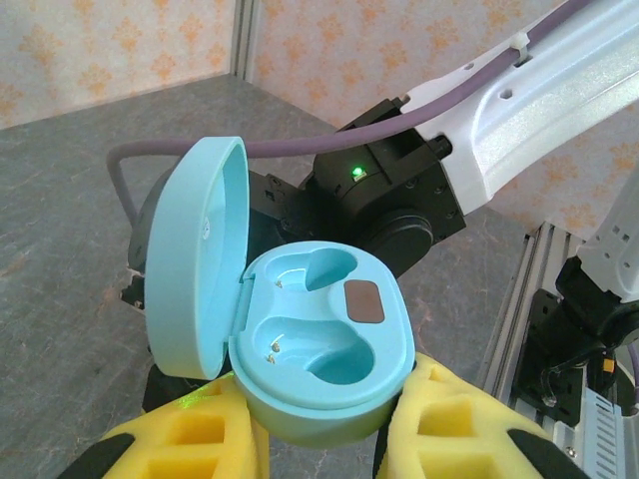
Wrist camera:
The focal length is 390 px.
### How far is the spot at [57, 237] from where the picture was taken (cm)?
Its depth is about 43.5 centimetres.

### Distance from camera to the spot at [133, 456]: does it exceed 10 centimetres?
no

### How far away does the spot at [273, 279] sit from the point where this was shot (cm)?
It's about 10.4 centimetres away.

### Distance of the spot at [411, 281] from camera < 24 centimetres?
no

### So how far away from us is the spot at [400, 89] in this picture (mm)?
Maybe 750 millimetres.

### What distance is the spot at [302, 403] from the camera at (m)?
About 0.069 metres.

